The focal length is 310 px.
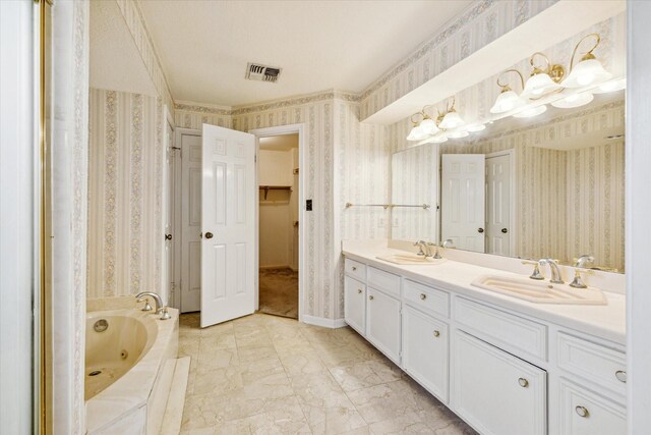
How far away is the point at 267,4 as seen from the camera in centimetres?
183

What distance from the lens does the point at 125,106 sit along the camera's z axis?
7.95 ft

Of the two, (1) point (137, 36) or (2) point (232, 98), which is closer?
(1) point (137, 36)

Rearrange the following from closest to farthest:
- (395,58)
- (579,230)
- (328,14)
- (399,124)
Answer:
1. (579,230)
2. (328,14)
3. (395,58)
4. (399,124)

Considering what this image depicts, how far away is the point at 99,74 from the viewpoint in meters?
2.11

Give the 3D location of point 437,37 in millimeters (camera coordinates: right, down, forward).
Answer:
(747, -1196, 2062)

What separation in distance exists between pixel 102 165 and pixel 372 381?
2527mm

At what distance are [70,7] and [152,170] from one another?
1876 mm

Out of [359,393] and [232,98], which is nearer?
[359,393]

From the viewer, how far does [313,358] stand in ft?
7.99

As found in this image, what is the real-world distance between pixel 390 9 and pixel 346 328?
8.59ft

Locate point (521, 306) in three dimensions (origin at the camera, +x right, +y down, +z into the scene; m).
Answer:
(0.81, 0.37, 1.28)

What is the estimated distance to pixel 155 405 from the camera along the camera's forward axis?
1441mm

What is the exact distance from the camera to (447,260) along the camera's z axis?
2.39m

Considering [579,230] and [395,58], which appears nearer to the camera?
[579,230]

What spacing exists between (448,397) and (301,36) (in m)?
2.42

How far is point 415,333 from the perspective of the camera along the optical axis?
1.97 meters

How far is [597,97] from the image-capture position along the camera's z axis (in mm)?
1506

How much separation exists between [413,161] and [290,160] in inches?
138

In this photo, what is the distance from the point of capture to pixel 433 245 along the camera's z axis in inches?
101

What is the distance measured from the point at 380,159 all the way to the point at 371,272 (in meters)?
1.27

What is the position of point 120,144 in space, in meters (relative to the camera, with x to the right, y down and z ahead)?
(-1.59, -0.57, 2.41)

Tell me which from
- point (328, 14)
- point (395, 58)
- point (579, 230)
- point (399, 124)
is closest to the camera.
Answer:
point (579, 230)
